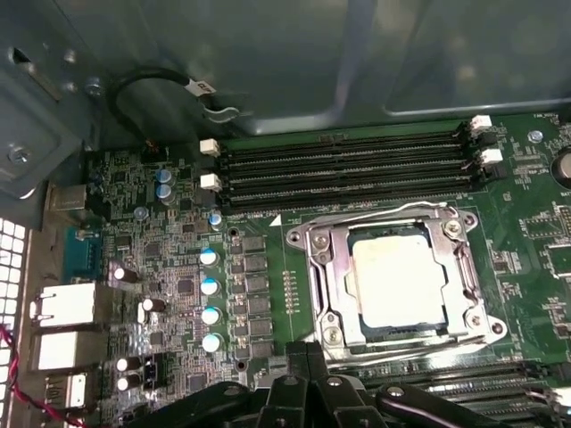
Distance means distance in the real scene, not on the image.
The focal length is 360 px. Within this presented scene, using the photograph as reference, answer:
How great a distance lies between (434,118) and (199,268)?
158 mm

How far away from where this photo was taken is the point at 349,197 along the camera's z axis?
19.2 cm

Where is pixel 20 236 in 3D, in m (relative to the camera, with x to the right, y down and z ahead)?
(-0.110, 0.008, 0.147)

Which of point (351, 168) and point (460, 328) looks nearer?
point (460, 328)

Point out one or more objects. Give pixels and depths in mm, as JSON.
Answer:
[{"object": "metal bracket", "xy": [464, 295], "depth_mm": 174}, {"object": "cpu", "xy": [397, 281], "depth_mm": 172}]

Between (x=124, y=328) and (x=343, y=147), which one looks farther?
(x=343, y=147)

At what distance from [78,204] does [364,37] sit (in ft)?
0.490

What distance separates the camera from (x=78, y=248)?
7.00 inches

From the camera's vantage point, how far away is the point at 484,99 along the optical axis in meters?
0.196

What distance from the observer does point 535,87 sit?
0.190 metres

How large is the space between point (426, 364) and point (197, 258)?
124 mm

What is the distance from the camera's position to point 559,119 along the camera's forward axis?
0.684ft

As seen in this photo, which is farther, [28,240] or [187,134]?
[187,134]

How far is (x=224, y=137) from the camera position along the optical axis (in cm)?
20.5

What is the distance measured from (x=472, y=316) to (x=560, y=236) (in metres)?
0.071

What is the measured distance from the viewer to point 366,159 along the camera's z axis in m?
0.198

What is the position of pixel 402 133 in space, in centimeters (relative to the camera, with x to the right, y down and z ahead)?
(6.9, -4.9, 20.4)

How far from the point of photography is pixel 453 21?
0.142m
